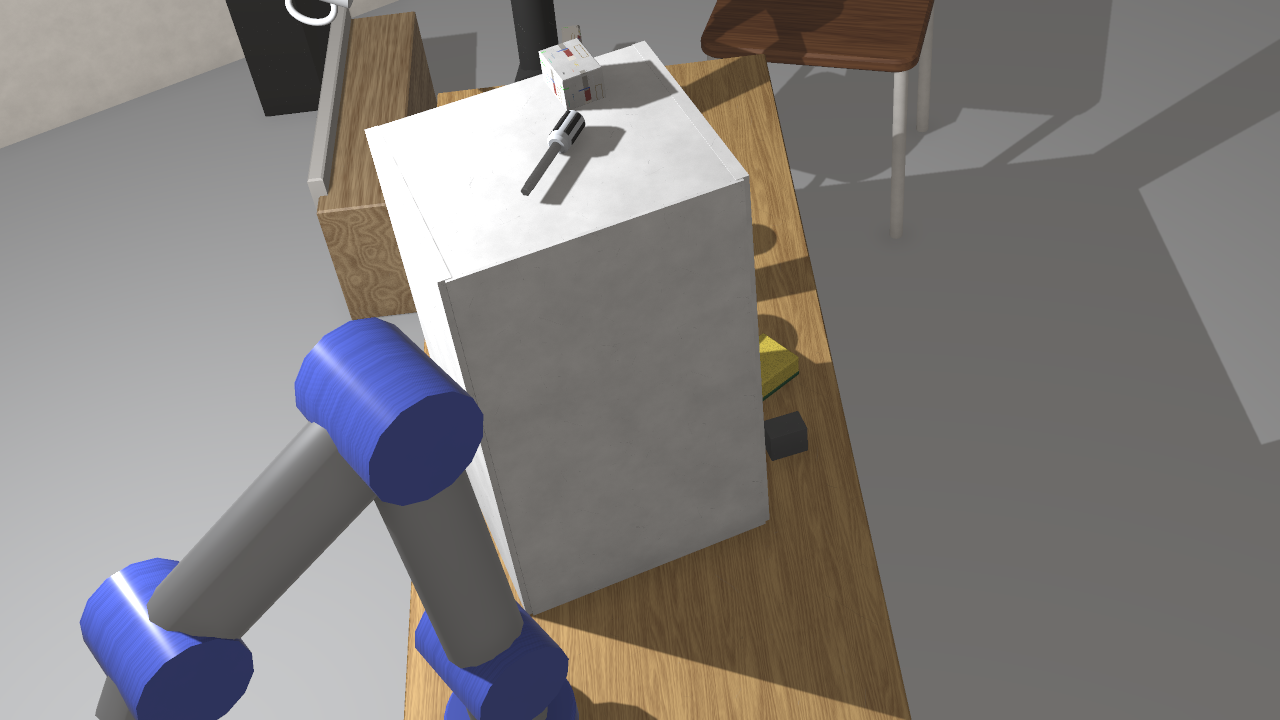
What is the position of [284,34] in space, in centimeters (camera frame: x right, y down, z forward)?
(-86.2, -78.9, 356.9)

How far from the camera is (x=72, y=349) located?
125.95 inches

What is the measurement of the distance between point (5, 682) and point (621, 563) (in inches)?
57.81

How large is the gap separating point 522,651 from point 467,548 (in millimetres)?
171

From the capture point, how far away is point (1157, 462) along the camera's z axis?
8.826 feet

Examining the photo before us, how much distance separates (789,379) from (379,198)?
132.8 cm

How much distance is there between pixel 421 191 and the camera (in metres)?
1.417

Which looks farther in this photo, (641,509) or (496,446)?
(641,509)

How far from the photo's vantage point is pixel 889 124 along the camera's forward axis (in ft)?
11.364

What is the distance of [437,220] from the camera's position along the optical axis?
4.540 ft

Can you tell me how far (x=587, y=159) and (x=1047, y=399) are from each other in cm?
164.8

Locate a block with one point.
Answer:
[785,436]

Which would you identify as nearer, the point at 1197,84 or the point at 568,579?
the point at 568,579

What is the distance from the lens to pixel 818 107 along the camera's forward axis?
3.537 meters

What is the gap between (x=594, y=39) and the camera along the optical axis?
383.6 centimetres

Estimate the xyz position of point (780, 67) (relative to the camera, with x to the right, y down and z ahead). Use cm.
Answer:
(35.0, -72.9, 366.7)

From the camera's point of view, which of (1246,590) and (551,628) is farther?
(1246,590)

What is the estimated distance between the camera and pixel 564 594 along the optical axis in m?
1.690
